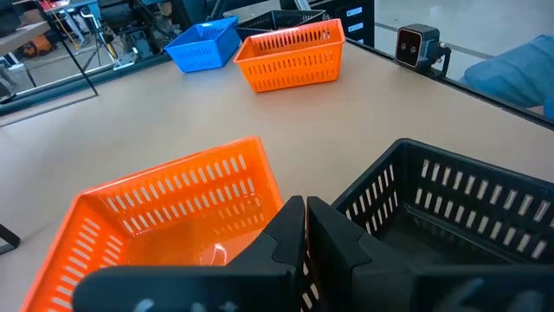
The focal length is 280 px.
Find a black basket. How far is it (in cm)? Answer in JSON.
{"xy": [275, 20], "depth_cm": 61.4}
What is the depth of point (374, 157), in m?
0.27
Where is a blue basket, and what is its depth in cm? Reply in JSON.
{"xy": [201, 50], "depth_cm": 52.8}
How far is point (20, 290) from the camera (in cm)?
23.2
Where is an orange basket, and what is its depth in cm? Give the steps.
Pixel: (287, 57)
Edges: (240, 68), (341, 48)
Apparent span = sqrt((341 - 240)^2 + (68 - 48)^2) = 103 px
Physical span ≈ 13.5 cm
Distance = focal length * physical span / apparent span = 280 * 13.5 / 103 = 36.7 cm
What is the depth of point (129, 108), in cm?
46.0
